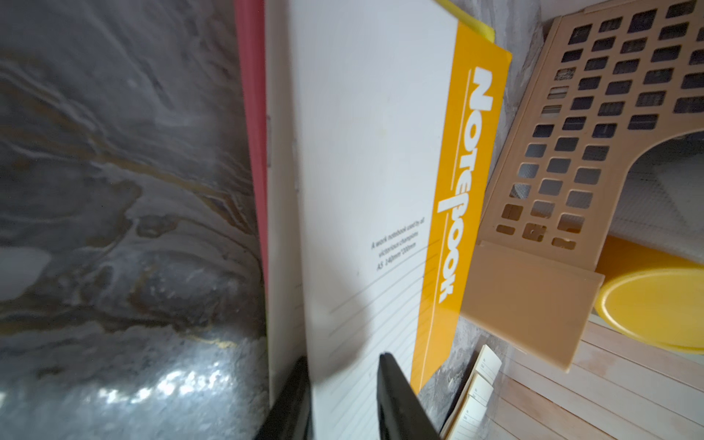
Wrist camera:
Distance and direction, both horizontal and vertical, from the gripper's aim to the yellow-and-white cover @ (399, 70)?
right by 17 mm, up by 94 mm
